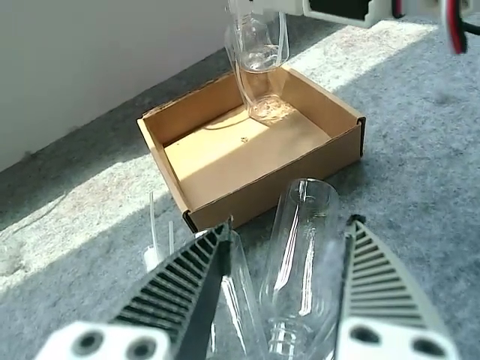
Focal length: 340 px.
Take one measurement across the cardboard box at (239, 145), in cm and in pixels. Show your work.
Real size ~ 15.1 cm
Edges: (166, 182), (336, 97)
Apparent size = sqrt((336 - 166)**2 + (182 - 97)**2) = 190 px
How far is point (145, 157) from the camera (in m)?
0.359
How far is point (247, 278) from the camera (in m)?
0.234
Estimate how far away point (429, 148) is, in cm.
26.9
